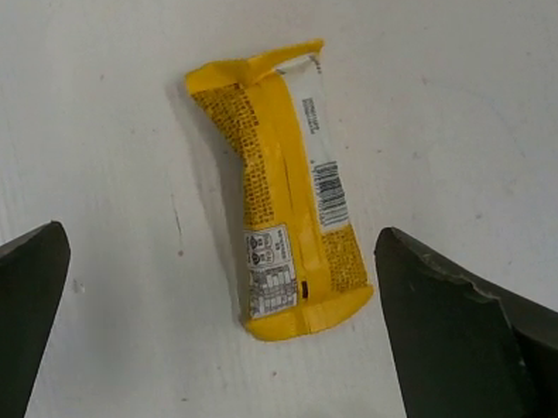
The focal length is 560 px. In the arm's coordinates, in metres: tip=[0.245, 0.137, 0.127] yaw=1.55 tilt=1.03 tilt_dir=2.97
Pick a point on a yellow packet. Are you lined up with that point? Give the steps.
Yellow packet: pixel (263, 100)
Going straight down, the gripper lands at: (173, 243)
Error right in the image ≈ 0.035 m
Error up in the image ≈ 0.062 m
Image right, in the arm's axes = (cos(yaw), sin(yaw)) = (cos(1.55), sin(1.55)) = (0.021, 1.000)
Image up, in the arm's axes = (-sin(yaw), cos(yaw)) = (-1.000, 0.021)
Move = error right · image right + error up · image up = 0.035 · (0.021, 1.000) + 0.062 · (-1.000, 0.021) = (-0.061, 0.036) m
Goal = tip + move = (0.245, 0.137) + (-0.061, 0.036) = (0.184, 0.173) m
Distance to move = √((-0.061)² + 0.036²) = 0.071 m
Lined up (within 0.02 m)? 0.071 ≥ 0.02, so no
